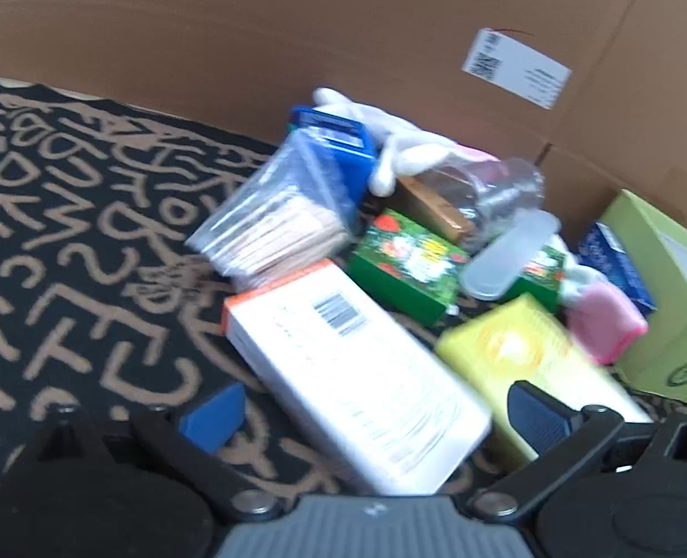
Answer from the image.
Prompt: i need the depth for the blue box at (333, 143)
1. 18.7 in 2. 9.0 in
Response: 2

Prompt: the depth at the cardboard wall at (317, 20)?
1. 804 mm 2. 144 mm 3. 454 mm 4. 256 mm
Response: 4

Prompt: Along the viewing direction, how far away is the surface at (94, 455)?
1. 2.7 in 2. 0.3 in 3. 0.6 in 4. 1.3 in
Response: 1

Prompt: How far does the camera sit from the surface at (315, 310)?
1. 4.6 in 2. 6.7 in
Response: 2

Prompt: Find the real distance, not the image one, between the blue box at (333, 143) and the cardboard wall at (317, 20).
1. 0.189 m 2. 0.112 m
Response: 2

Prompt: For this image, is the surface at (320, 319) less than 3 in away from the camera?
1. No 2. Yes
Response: 1

